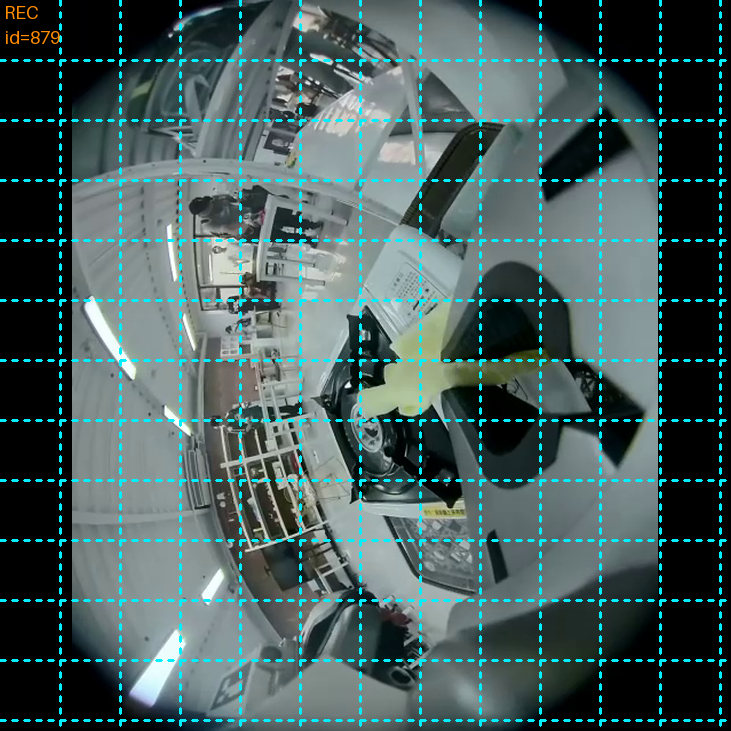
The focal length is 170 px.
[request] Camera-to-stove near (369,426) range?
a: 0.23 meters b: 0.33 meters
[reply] a
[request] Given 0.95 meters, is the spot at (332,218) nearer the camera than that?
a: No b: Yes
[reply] a
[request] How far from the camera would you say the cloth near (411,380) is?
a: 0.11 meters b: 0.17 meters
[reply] a
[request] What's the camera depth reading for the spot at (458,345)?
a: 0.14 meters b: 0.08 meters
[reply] b
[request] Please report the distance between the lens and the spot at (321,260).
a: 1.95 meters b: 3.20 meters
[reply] a
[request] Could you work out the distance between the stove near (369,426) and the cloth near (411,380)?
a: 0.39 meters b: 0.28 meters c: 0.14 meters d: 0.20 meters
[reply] c
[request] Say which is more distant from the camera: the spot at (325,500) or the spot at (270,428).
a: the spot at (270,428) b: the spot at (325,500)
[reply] b
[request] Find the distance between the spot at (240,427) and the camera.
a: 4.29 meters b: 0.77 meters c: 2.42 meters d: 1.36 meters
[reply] c
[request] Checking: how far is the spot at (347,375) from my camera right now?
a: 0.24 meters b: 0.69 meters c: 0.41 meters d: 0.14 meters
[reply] a
